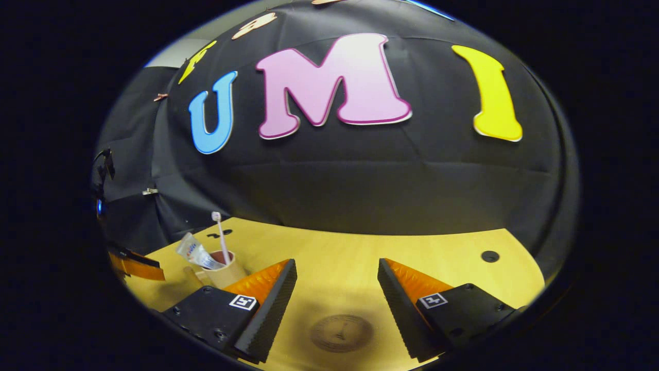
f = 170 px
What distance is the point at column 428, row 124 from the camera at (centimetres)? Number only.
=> 27.0
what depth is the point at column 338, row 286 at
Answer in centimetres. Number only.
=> 25.6
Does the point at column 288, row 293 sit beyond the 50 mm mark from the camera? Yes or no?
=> Yes
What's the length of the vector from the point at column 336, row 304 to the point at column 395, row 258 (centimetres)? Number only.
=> 17.4
